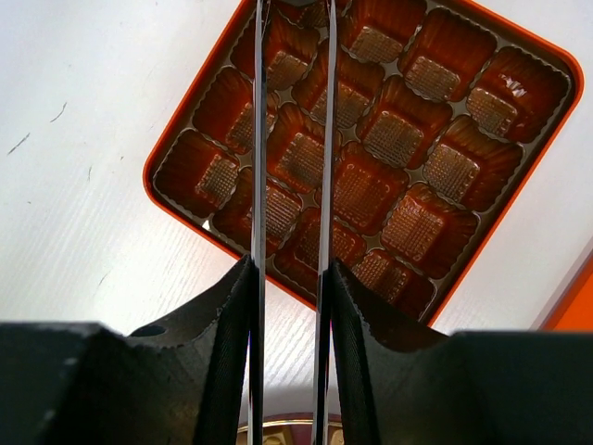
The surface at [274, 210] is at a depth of 249 millimeters.
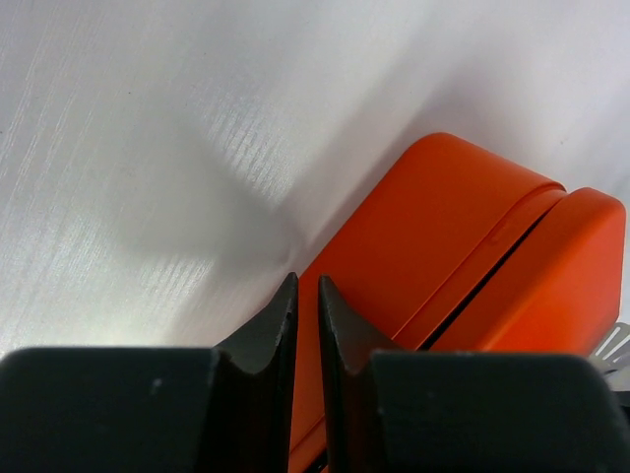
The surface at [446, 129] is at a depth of 163 millimeters.
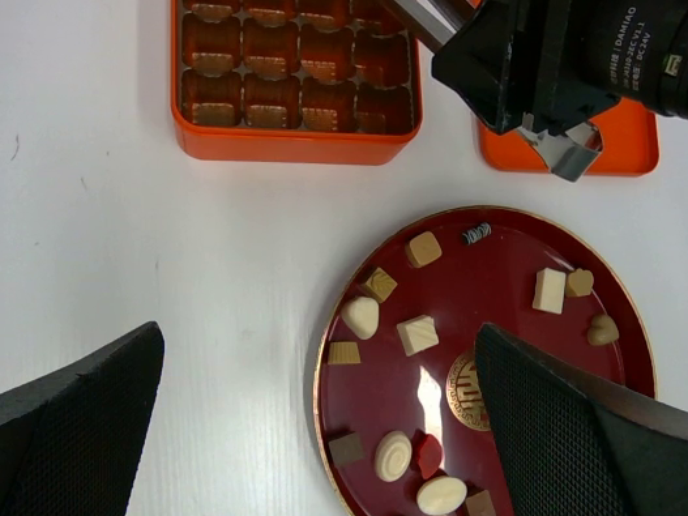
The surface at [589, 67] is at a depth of 219 millimeters.
